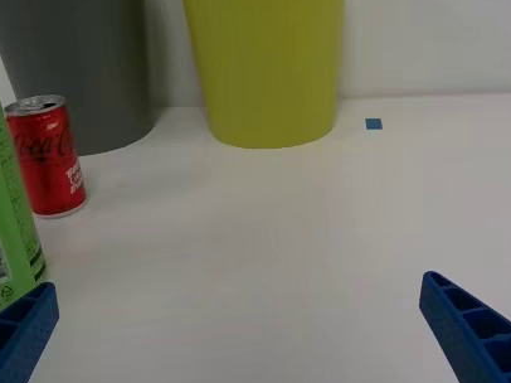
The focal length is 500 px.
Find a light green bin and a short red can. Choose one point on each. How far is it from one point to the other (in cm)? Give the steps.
Light green bin: at (266, 32), depth ~ 51.0 cm
Short red can: at (47, 156), depth ~ 43.4 cm
Gap across the image ~ 23.5 cm
Depth gap = 51.0 - 43.4 = 7.6 cm
Distance = sqrt(gap across the image**2 + depth gap**2) = sqrt(23.5**2 + 7.6**2) = 24.7 cm
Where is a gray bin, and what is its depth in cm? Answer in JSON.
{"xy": [69, 44], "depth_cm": 53.7}
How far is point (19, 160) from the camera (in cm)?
43.6
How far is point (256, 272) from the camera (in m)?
0.36
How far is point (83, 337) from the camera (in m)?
0.32
